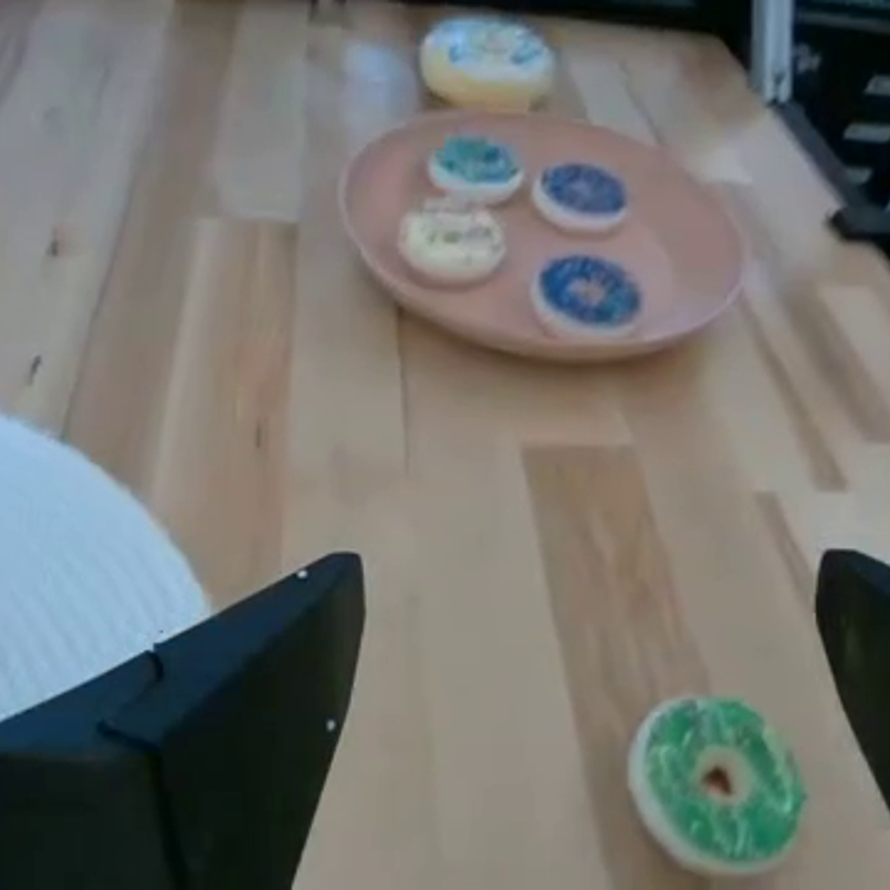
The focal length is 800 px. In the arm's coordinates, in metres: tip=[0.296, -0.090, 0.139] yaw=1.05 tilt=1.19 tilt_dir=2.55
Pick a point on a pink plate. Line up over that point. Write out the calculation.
Pink plate: at (676, 245)
Spot straight below the gripper: below the picture
Gap right in the picture: about 0.081 m
Gap up in the picture: about 0.303 m
Picture right, in the arm's axes = (cos(yaw), sin(yaw)) = (cos(1.05), sin(1.05)) = (0.498, 0.867)
Picture up, in the arm's axes = (-sin(yaw), cos(yaw)) = (-0.867, 0.498)
Move = gap right * picture right + gap up * picture up = 0.081 * (0.498, 0.867) + 0.303 * (-0.867, 0.498) = (-0.222, 0.221) m
Goal = tip + move = (0.296, -0.090) + (-0.222, 0.221) = (0.074, 0.131) m
Distance to move = sqrt((-0.222)^2 + 0.221^2) = 0.313 m
Lined up before the move (within 0.02 m)? 0.313 >= 0.02, so no
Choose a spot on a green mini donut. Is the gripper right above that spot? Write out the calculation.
Green mini donut: at (713, 775)
Spot straight below the gripper: below the picture
Gap right in the picture: about 0.061 m
Gap up in the picture: about 0.035 m
Picture right, in the arm's axes = (cos(yaw), sin(yaw)) = (cos(1.05), sin(1.05)) = (0.498, 0.867)
Picture up, in the arm's axes = (-sin(yaw), cos(yaw)) = (-0.867, 0.498)
Move = gap right * picture right + gap up * picture up = 0.061 * (0.498, 0.867) + 0.035 * (-0.867, 0.498) = (0.000, 0.070) m
Goal = tip + move = (0.296, -0.090) + (0.000, 0.070) = (0.296, -0.020) m
Distance to move = sqrt(0.000^2 + 0.070^2) = 0.070 m
Lined up (within 0.02 m)? 0.070 >= 0.02, so no
